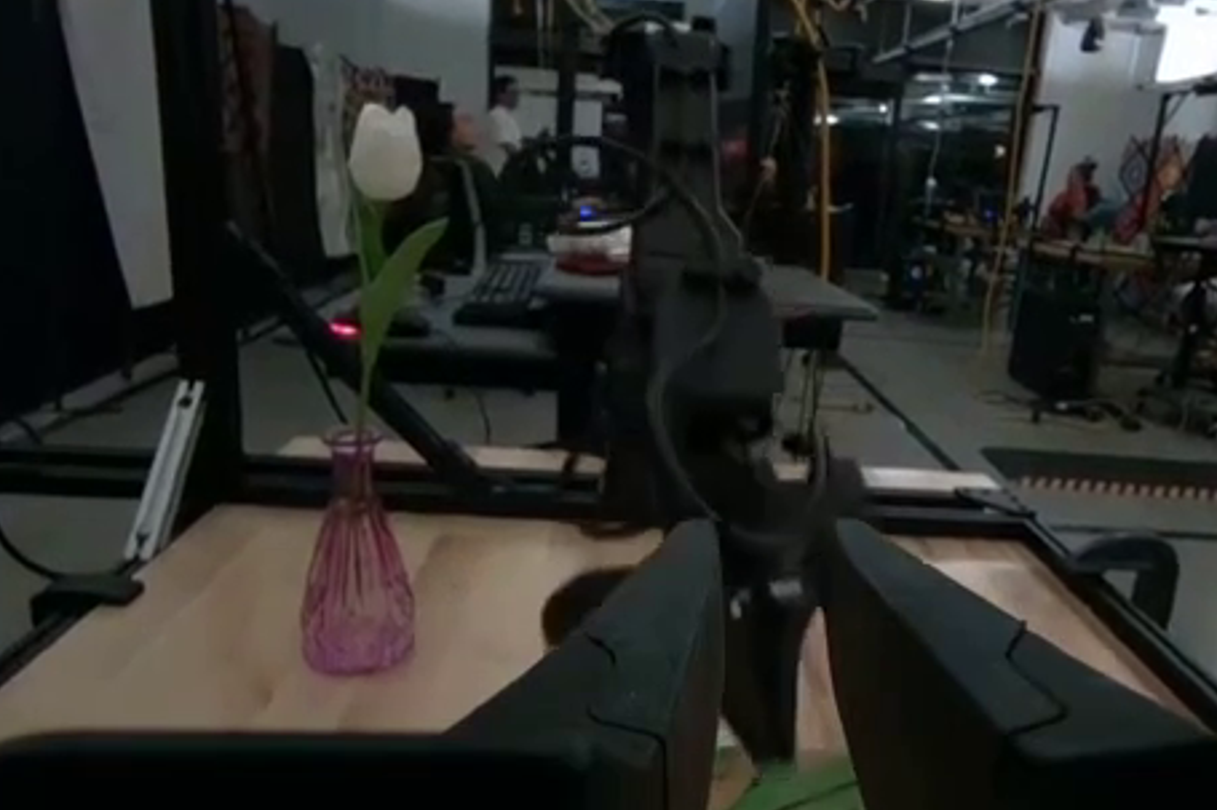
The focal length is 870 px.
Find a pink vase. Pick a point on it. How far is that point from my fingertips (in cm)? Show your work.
Where the fingertips would meet: pixel (779, 554), depth ≈ 10.9 cm
Pink vase: pixel (357, 602), depth ≈ 51.5 cm
Ahead = object depth - fingertip depth = 51.5 - 10.9 = 40.6 cm
Right of the fingertips ≈ -21.2 cm
Down from the fingertips ≈ 9.8 cm
Total distance = √(ahead² + right² + down²) = √(40.6² + (-21.2)² + 9.8²) = 46.8 cm
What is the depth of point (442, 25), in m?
5.081
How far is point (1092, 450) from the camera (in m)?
3.777
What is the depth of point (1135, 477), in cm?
351.0
